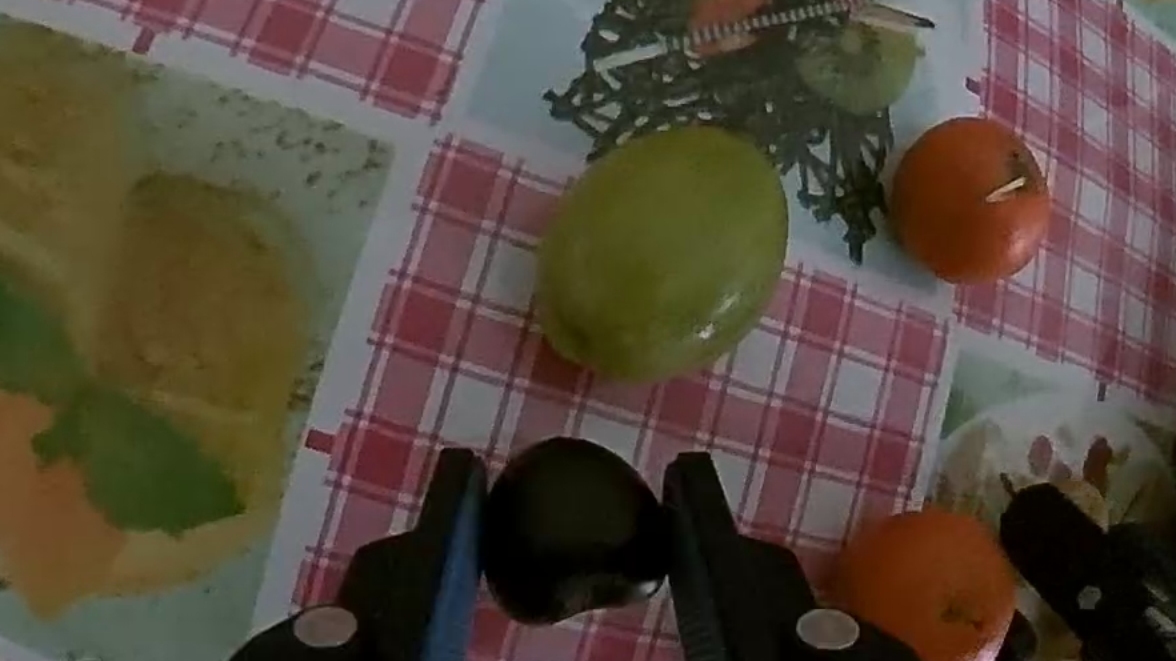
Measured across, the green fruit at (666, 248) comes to 38 millimeters.
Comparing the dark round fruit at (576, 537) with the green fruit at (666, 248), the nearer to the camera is the dark round fruit.
